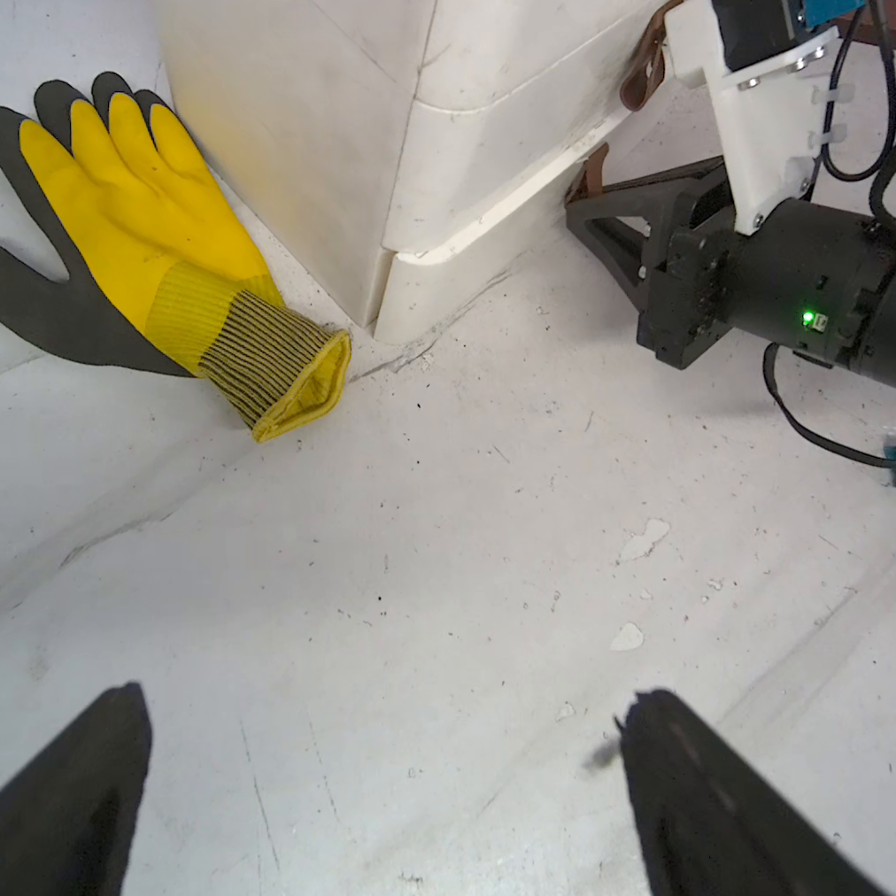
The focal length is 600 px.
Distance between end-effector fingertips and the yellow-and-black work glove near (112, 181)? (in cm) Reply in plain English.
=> The separation between the fingertips and the yellow-and-black work glove near (112, 181) measures 30.3 cm.
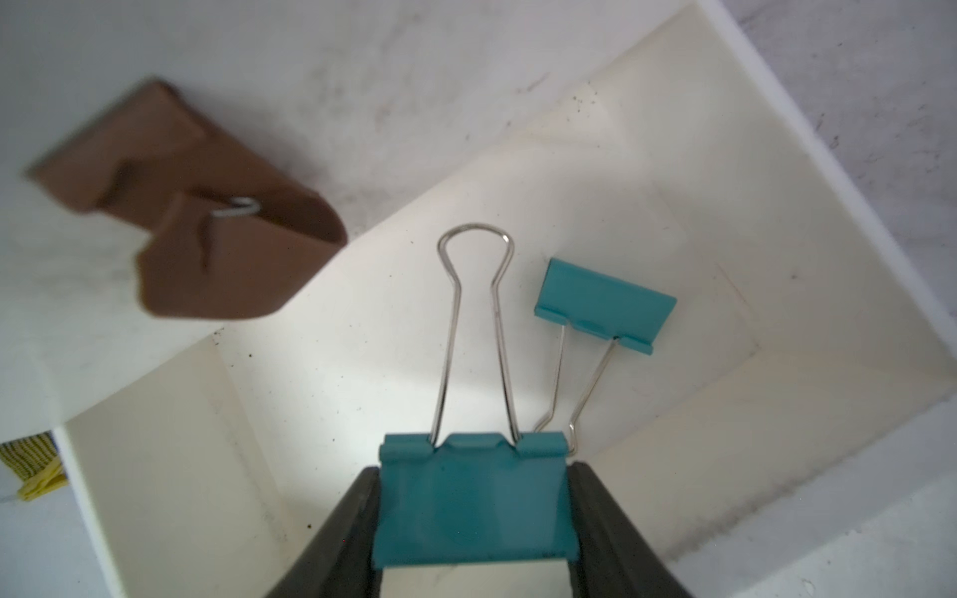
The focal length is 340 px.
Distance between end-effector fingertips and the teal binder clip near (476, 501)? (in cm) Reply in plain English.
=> The separation between the fingertips and the teal binder clip near (476, 501) measures 1.3 cm.
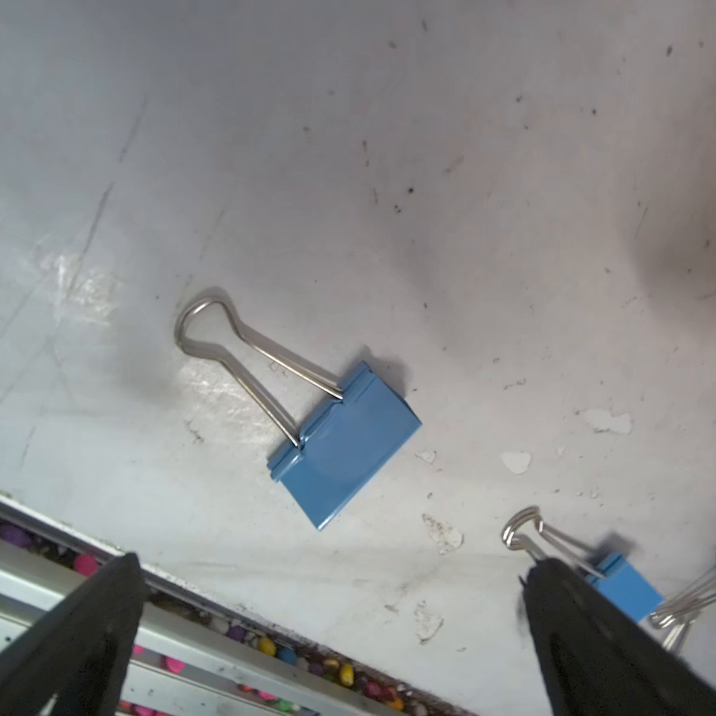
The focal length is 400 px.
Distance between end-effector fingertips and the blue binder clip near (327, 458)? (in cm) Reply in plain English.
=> The separation between the fingertips and the blue binder clip near (327, 458) measures 5.1 cm.
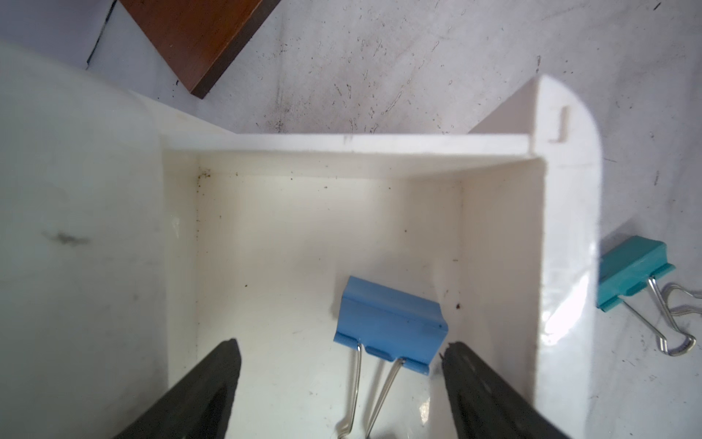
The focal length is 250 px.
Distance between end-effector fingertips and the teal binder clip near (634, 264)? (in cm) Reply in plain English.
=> The separation between the fingertips and the teal binder clip near (634, 264) measures 21.2 cm.
